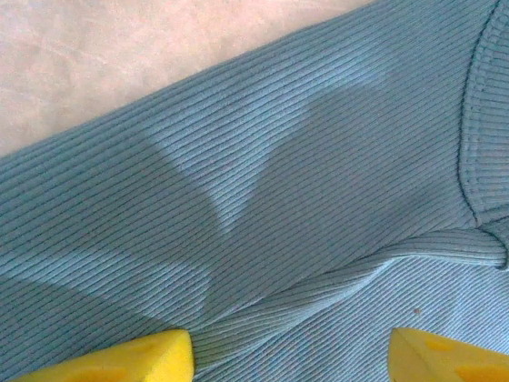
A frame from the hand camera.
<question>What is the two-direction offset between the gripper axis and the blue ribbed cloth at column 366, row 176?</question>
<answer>right: 2.3 centimetres, up: 3.5 centimetres</answer>
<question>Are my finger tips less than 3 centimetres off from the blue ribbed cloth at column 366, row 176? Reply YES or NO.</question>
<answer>NO</answer>
